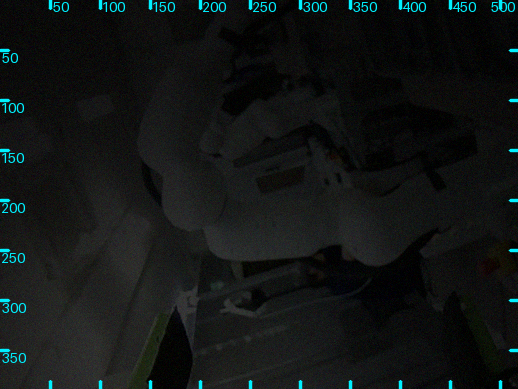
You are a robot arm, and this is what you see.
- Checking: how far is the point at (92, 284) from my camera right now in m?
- 3.27 m.
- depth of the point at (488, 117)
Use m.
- 0.66 m.
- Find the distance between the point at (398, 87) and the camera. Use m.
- 2.45 m.
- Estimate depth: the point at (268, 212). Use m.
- 0.85 m.
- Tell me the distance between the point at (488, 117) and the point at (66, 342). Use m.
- 2.63 m.
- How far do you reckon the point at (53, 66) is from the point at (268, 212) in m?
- 3.84 m.
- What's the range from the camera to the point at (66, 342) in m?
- 2.57 m.
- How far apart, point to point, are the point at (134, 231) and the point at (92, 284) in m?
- 1.48 m.
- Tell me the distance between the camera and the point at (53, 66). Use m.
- 3.96 m.
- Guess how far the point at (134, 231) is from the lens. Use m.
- 4.72 m.
